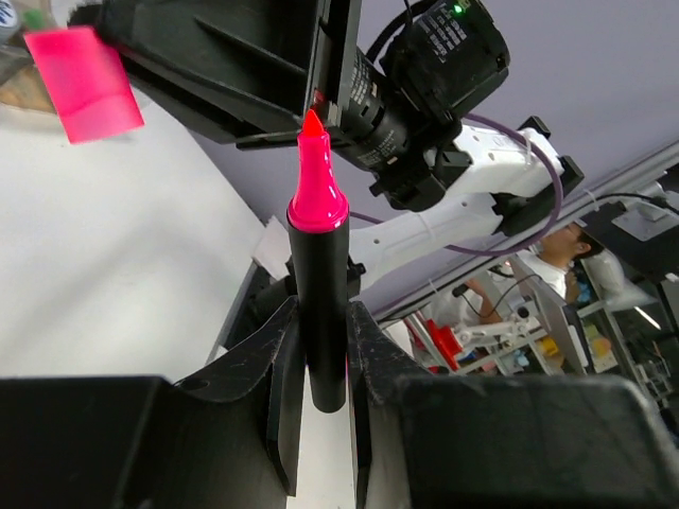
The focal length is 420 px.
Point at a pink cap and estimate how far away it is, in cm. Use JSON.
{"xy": [81, 69], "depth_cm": 11.9}
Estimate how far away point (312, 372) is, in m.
0.14
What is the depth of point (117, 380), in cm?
3.5
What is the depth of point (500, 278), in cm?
92.0
